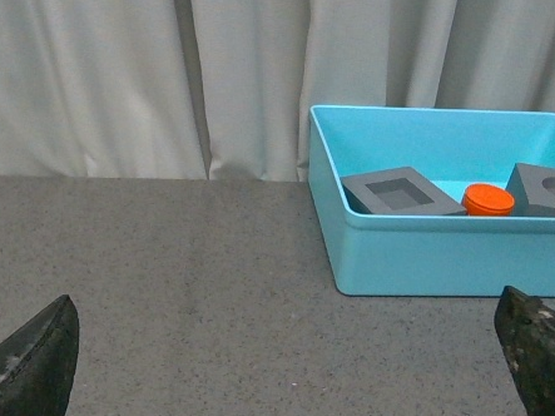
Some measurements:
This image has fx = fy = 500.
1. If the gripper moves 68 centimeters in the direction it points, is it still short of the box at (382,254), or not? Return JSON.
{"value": false}
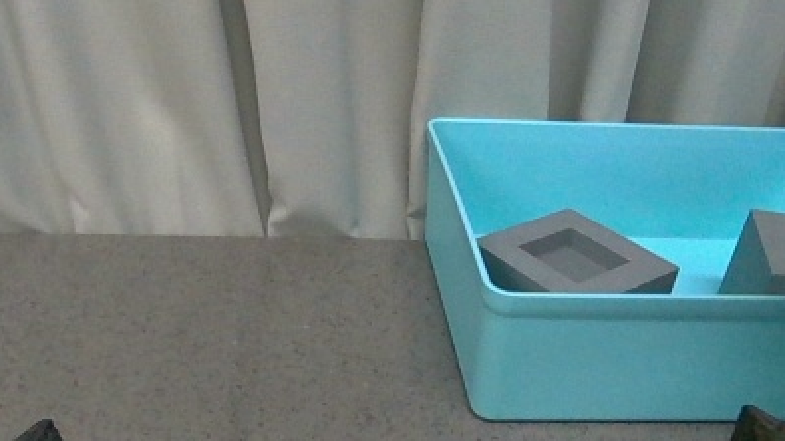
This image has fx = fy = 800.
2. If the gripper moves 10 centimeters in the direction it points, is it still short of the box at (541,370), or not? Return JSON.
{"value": true}
